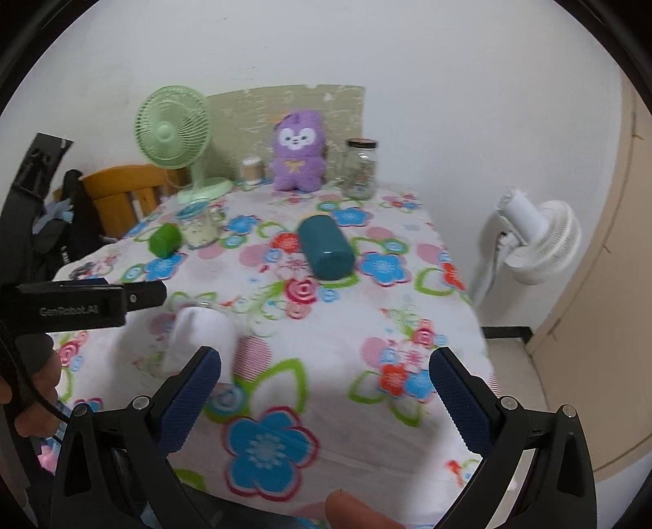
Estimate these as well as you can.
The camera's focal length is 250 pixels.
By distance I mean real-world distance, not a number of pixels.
Question: How far would I have to move to get from the spot at (325, 170) to the spot at (146, 322) in a straight line?
Answer: 59.7 centimeters.

Question: The spot at (325, 170) further away than the spot at (462, 380)?
Answer: Yes.

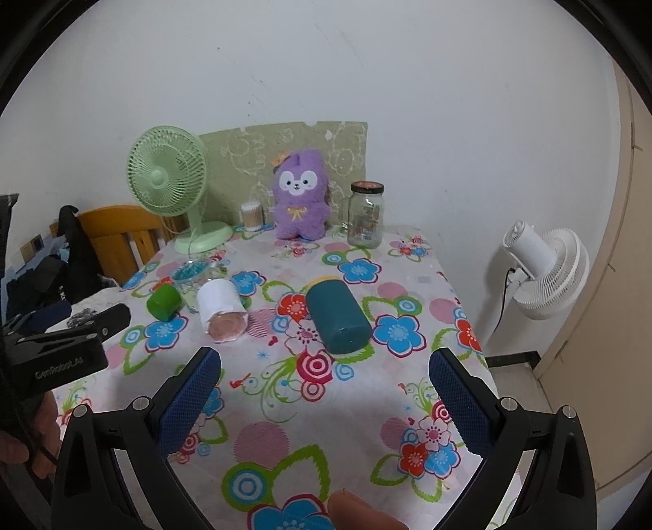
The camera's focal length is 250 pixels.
Question: How far would I have to move to get from the spot at (120, 263) to the spot at (263, 92) in a straight line?
Answer: 85.1 centimeters.

Question: The spot at (120, 263) further away than the spot at (263, 92)?
Answer: Yes.

